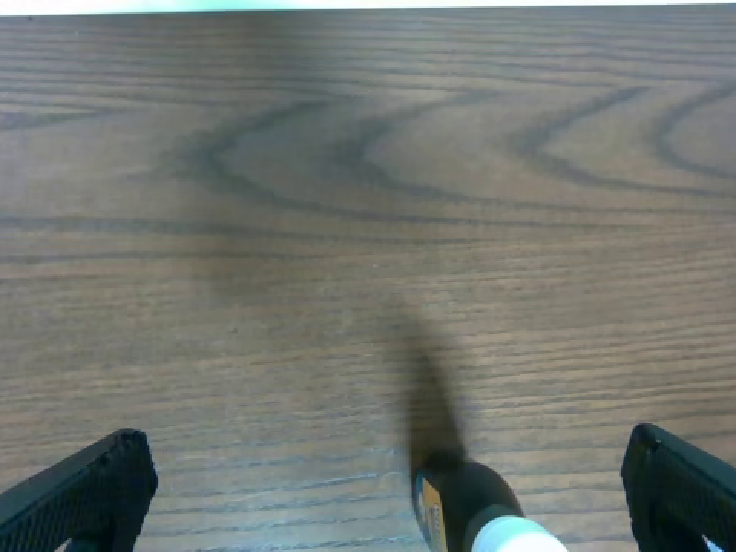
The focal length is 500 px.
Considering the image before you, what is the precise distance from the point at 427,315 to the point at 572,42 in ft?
0.728

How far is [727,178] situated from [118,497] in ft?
1.277

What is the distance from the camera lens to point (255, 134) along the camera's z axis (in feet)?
0.984

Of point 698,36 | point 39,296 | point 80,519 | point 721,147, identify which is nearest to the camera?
point 80,519

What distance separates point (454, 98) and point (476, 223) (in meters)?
0.085

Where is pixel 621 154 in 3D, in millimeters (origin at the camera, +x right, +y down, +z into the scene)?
(167, -80, 324)

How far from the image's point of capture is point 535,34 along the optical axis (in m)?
0.340

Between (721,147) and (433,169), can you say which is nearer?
(433,169)

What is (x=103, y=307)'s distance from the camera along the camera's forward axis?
26.7 cm

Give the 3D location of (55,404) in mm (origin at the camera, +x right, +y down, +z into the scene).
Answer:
(-159, 65, 254)

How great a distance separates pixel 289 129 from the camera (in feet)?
0.994

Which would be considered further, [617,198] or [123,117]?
[617,198]

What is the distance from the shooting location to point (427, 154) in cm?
30.9

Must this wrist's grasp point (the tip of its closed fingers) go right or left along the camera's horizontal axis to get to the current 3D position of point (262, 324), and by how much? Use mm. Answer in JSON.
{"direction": "left", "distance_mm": 58}

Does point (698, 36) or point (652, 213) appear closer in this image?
point (652, 213)

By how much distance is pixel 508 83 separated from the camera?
32.8 centimetres

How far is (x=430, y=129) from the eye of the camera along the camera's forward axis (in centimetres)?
31.3

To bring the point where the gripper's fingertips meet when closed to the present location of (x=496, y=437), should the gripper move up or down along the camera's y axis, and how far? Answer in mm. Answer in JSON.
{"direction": "down", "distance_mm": 56}

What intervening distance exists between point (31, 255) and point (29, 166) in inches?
2.07

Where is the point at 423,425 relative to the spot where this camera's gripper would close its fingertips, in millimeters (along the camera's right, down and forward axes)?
(30, 48, 176)

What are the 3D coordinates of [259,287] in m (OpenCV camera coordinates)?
(-0.060, 0.006, 0.279)

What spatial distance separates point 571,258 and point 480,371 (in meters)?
0.092

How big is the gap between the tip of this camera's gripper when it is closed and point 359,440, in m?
0.179

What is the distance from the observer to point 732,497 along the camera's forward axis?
0.066m

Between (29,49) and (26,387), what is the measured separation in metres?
0.198

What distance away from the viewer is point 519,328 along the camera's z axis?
0.289 meters

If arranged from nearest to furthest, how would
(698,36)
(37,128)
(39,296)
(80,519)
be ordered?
(80,519), (39,296), (37,128), (698,36)
